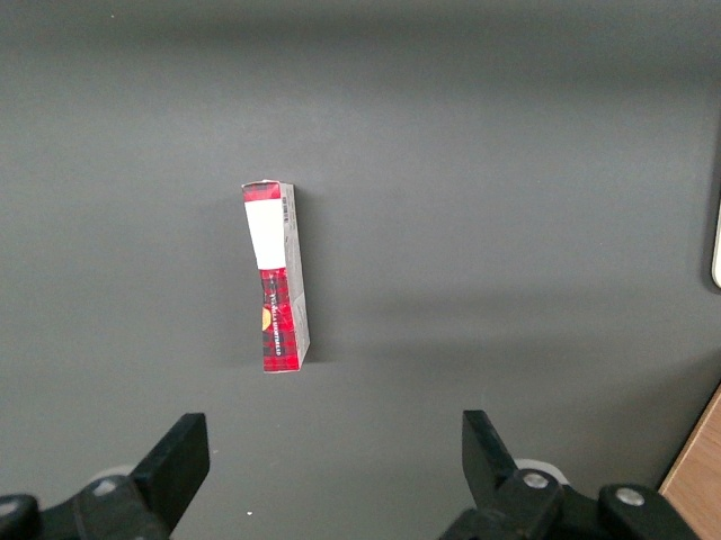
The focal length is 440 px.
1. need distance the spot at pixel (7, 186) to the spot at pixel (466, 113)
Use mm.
Approximately 528 mm.
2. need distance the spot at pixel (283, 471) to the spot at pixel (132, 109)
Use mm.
Approximately 488 mm.
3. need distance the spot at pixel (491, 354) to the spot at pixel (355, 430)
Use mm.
Approximately 203 mm.
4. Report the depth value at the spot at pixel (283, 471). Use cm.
58.8 cm from the camera.
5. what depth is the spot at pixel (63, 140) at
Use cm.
That's 49.8 cm.
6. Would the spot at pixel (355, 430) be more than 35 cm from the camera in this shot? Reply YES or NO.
YES.
